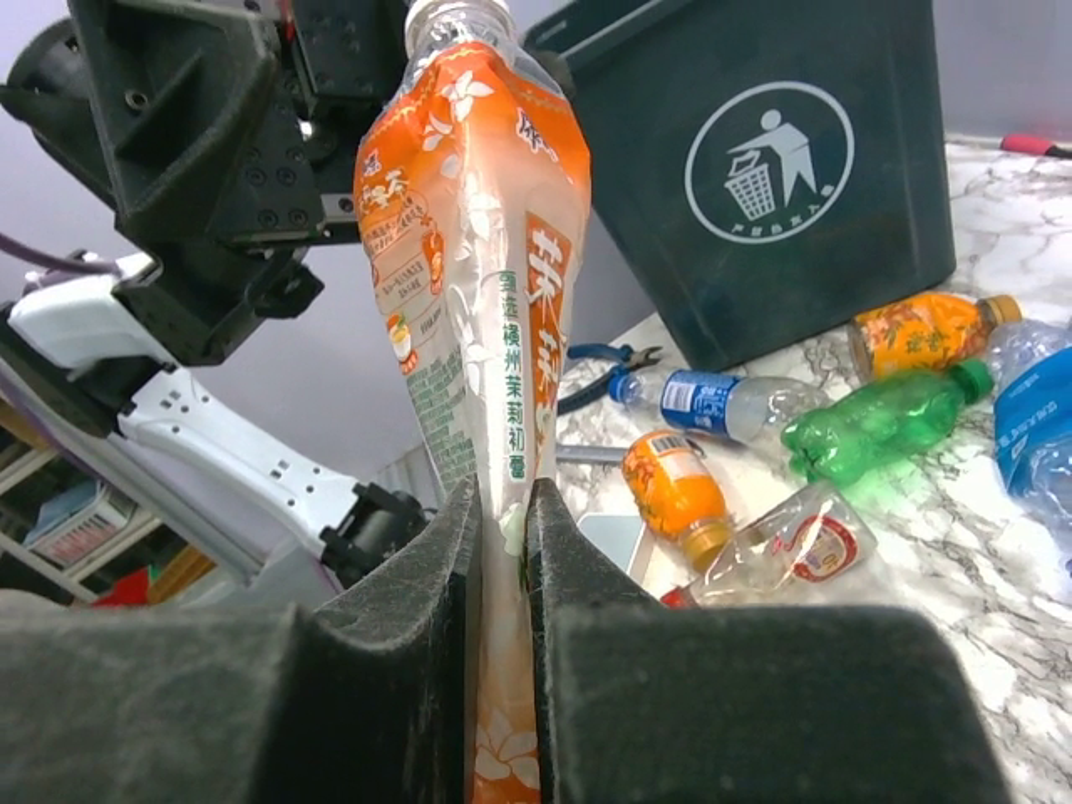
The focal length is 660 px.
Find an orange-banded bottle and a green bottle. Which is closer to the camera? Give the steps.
Orange-banded bottle: pixel (679, 498), depth ~ 50.6 cm
Green bottle: pixel (891, 419), depth ~ 46.0 cm
Depths: 46.0 < 50.6
Answer: green bottle
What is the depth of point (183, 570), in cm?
221.5
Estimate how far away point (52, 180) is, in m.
0.627
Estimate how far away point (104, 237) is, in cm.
66.1
